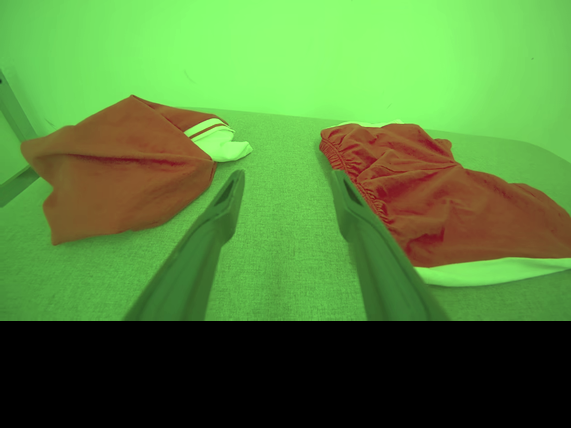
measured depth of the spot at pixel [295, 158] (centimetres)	31
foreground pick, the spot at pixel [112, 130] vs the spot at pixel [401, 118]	spot at pixel [112, 130]
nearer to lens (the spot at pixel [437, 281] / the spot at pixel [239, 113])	spot at pixel [437, 281]
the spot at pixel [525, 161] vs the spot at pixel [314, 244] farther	spot at pixel [525, 161]
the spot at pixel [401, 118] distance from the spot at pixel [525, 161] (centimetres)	30
